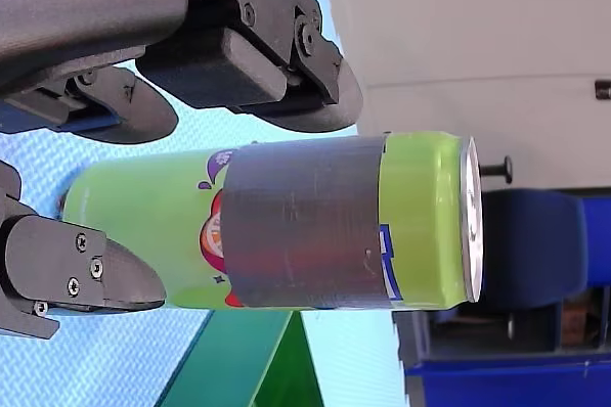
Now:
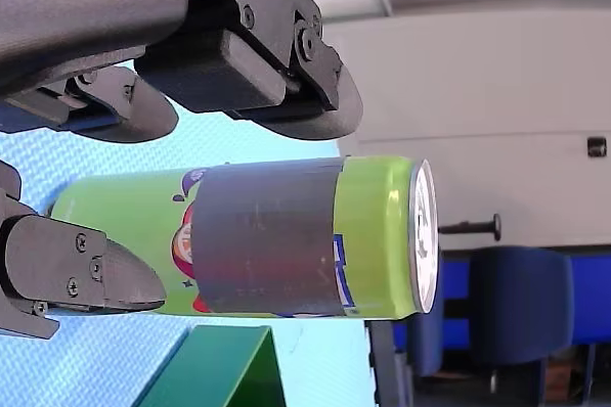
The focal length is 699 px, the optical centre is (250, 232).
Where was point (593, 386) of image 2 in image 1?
[608, 329]
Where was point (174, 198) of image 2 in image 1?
[200, 186]
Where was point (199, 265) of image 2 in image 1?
[230, 259]
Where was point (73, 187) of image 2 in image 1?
[86, 174]
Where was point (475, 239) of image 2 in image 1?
[487, 182]
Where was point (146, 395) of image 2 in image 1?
[174, 385]
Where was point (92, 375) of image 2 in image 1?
[117, 372]
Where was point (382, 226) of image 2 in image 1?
[432, 214]
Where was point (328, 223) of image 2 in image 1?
[372, 212]
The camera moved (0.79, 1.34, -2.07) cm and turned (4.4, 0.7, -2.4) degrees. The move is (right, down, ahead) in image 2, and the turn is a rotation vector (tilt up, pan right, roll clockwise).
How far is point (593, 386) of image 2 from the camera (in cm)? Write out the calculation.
Match in image 1: (608, 329)
Lens distortion: too large to triangulate
Estimated depth ≈ 271.1 cm
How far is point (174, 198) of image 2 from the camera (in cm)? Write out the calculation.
Match in image 1: (200, 186)
Lens distortion: small
Without the rotation = (200, 186) rotated by (-4.4, -0.7, 2.4) degrees = (192, 237)
Shift in y = 237 - 198 = 39 px
Pixels from centre = 237 - 232 = 5 px
Depth = (focal length * move down - pixels from centre * move ahead) / shift = (699 * 1.34 - 5 * (-2.07)) / 39 = (936.66 - (-10.35)) / 39 = 947.01 / 39 = 24.3 cm
